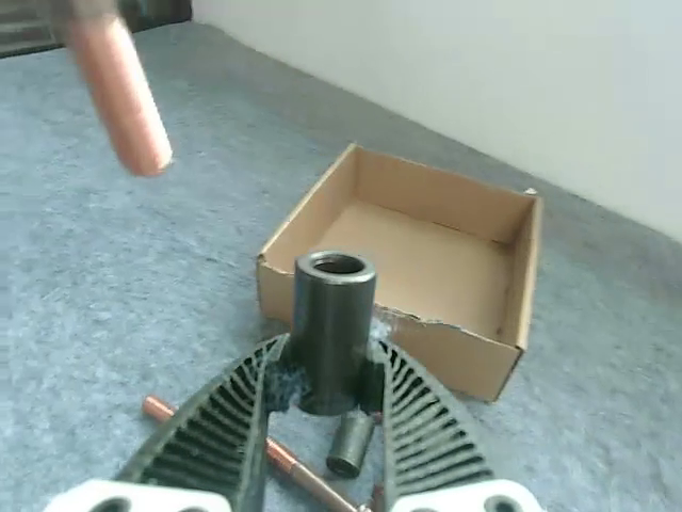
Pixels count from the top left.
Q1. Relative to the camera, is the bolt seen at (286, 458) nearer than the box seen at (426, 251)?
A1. Yes

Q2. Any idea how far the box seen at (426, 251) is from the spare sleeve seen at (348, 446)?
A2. About 17.6 centimeters

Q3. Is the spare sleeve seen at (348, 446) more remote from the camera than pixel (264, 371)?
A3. Yes

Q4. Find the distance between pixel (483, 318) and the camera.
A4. About 32.4 centimeters

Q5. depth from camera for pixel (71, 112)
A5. About 47.3 centimeters

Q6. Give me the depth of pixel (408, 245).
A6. About 37.2 centimeters

